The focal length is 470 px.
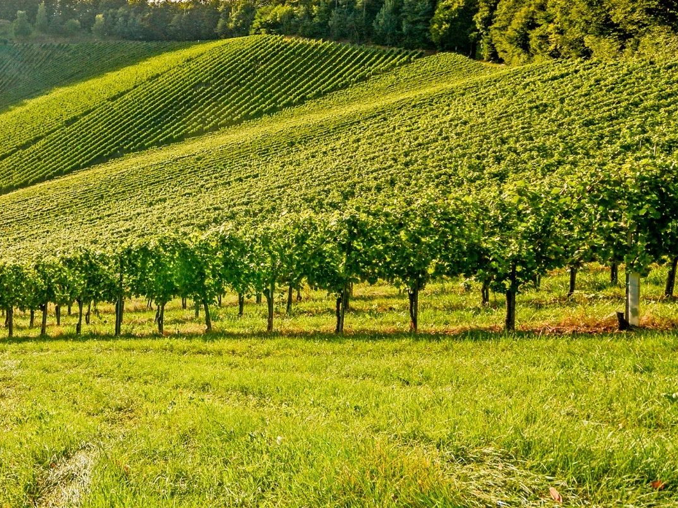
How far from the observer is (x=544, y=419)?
15.3 ft

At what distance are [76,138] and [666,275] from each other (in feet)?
261

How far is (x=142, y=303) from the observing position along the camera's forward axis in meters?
31.0

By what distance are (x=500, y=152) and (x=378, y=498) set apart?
36.8 m

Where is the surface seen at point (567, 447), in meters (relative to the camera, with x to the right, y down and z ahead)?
(1.77, 1.50, 3.63)

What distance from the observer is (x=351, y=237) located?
50.5ft

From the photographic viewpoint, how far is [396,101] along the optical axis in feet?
184

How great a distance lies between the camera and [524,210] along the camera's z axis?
43.1 ft

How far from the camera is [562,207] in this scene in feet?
40.0

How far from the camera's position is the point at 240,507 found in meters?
3.60

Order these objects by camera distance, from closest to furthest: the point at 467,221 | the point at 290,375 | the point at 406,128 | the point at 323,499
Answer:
1. the point at 323,499
2. the point at 290,375
3. the point at 467,221
4. the point at 406,128

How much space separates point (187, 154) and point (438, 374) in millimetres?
56842

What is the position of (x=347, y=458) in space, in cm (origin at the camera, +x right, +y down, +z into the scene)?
(7, 166, 379)

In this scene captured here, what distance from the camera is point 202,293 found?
63.1ft

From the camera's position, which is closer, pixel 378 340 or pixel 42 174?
pixel 378 340

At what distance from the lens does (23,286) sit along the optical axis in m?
24.4

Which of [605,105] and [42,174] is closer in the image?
[605,105]

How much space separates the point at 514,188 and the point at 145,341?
13081 millimetres

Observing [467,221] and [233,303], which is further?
[233,303]

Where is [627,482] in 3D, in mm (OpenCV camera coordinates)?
(1979, 1567, 3207)

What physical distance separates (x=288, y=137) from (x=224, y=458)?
53925 millimetres

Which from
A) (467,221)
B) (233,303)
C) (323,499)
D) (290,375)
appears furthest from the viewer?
(233,303)

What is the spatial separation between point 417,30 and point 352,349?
80209 mm
